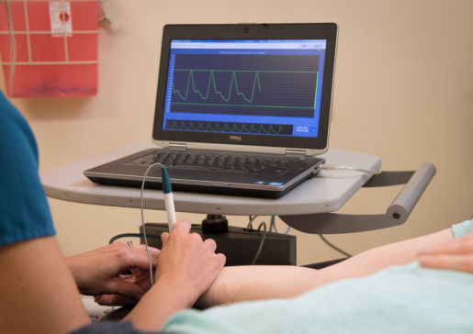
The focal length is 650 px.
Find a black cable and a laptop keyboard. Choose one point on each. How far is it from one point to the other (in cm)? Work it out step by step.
Black cable: at (134, 235), depth ≈ 100.5 cm
Laptop keyboard: at (220, 162), depth ≈ 99.7 cm
Offset across the image ≈ 17.3 cm
Depth offset = 100.5 − 99.7 = 0.8 cm
Total distance = √(offset across the image² + depth offset²) = √(17.3² + 0.8²) = 17.3 cm
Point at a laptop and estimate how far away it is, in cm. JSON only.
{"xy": [236, 109], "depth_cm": 112.4}
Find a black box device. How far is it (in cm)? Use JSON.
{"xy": [239, 245], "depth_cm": 106.0}
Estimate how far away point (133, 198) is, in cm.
90.6
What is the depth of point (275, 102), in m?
1.104
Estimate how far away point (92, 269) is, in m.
0.837
